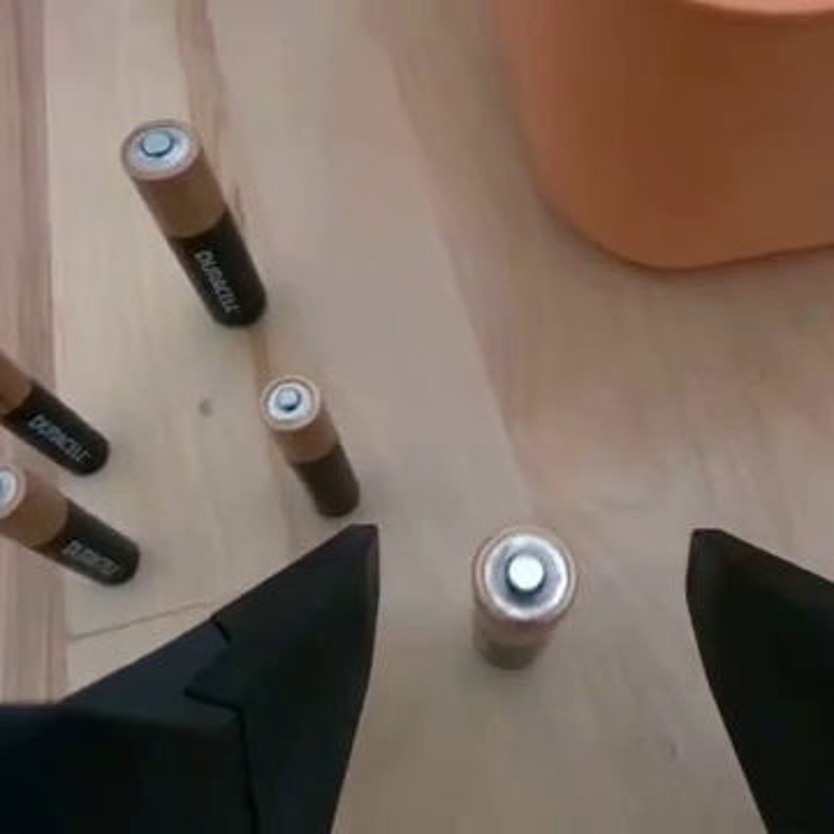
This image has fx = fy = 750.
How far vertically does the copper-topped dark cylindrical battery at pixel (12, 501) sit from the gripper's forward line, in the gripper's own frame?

0.3in up

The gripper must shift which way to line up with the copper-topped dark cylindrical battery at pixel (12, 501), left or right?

Left

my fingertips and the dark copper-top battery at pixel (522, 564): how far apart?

About 0.5in

